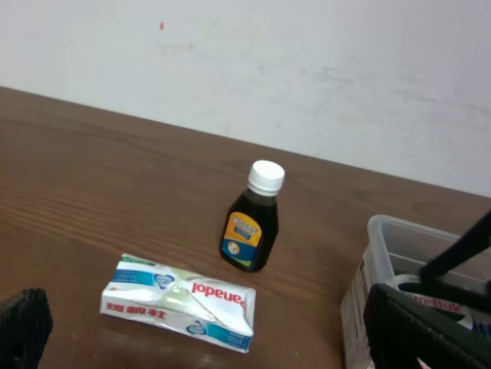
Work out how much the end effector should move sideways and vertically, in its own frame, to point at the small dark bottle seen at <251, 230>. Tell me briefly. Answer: Shift 1.9in right and 4.1in down.
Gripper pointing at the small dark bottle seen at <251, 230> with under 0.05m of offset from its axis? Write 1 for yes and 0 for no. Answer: 0
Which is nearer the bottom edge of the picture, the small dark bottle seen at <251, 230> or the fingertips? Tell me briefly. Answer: The fingertips are nearer the bottom of the picture than the small dark bottle seen at <251, 230>.
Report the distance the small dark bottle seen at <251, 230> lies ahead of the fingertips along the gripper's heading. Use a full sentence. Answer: Along the gripper's pointing direction, the small dark bottle seen at <251, 230> lies ahead of the fingertips by 7.6in.
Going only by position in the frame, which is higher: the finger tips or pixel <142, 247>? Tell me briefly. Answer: In the frame, pixel <142, 247> appears higher than the finger tips.
